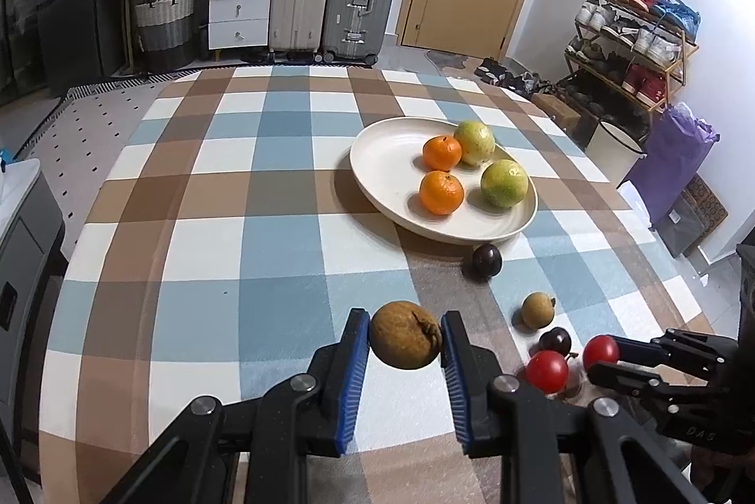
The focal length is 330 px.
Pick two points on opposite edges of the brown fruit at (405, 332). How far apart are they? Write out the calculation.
Actual span ~ 2.6 cm
Edge pixels: (405, 300), (405, 370)
Apparent span = 370 - 300 = 70 px
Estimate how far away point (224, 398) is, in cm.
16.3
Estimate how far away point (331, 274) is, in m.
0.245
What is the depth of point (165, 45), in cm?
121.9
